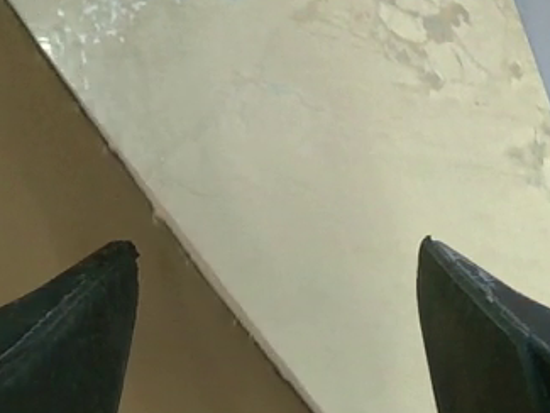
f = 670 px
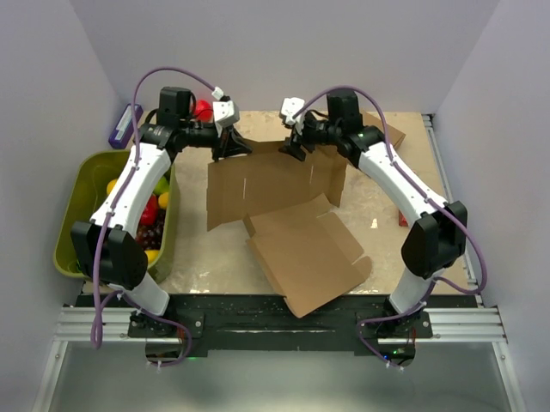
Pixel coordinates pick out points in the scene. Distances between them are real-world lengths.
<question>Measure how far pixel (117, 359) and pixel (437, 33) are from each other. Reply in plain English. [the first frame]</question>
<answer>The vector from pixel (117, 359) to pixel (437, 33) has a length of 0.44 m.</answer>
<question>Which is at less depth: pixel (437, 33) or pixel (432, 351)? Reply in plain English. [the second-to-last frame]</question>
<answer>Between pixel (437, 33) and pixel (432, 351), the one more in the foreground is pixel (432, 351).</answer>
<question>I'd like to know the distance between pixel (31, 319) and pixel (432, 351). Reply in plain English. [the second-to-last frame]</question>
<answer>As the crow flies, pixel (31, 319) to pixel (432, 351) is 0.08 m.</answer>
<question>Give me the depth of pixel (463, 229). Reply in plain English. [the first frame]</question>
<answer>From the lens, pixel (463, 229) is about 0.48 m away.</answer>
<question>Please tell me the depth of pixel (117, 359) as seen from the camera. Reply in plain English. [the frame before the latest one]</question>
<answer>From the lens, pixel (117, 359) is about 0.13 m away.</answer>
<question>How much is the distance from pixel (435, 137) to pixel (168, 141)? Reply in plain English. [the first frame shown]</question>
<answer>The distance of pixel (435, 137) from pixel (168, 141) is about 0.20 m.</answer>
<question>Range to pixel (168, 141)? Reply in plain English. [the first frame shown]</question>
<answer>The distance from the camera to pixel (168, 141) is 0.42 m.</answer>
